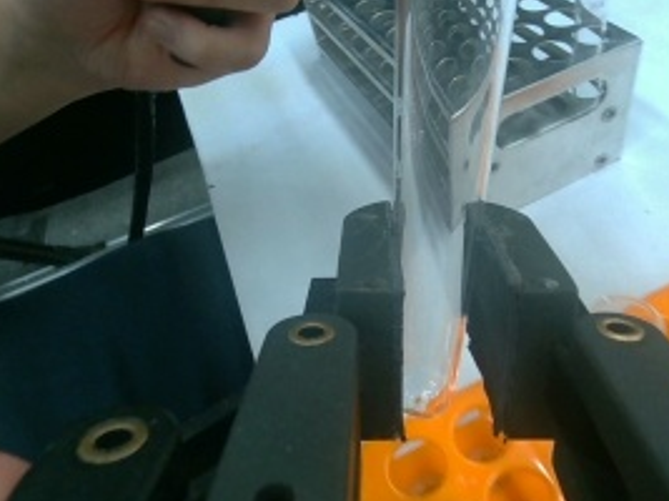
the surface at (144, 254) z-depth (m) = 0.40
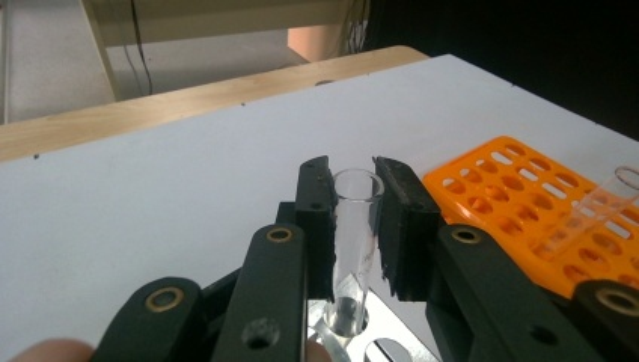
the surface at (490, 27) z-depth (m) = 1.11
